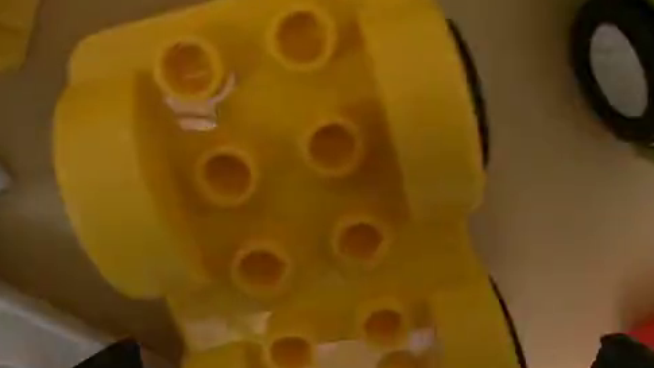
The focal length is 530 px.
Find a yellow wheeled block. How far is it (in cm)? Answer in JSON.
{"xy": [270, 170], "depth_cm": 7.8}
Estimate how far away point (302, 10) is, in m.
0.072
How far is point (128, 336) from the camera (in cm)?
11.0
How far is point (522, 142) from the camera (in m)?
0.105
